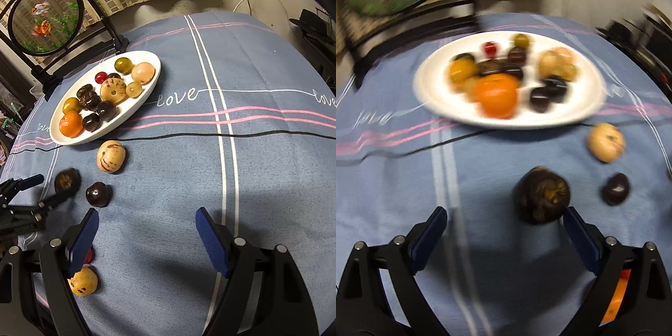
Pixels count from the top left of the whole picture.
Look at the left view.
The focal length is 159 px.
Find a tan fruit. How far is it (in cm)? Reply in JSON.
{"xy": [110, 155], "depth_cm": 18.4}
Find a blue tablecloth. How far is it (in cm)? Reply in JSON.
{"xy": [266, 181], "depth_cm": 12.1}
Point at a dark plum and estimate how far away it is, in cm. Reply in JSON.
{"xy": [98, 194], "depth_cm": 18.0}
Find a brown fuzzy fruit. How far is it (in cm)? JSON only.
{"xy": [66, 180], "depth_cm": 21.2}
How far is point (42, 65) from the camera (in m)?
1.009
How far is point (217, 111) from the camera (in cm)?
17.3
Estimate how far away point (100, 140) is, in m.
0.243
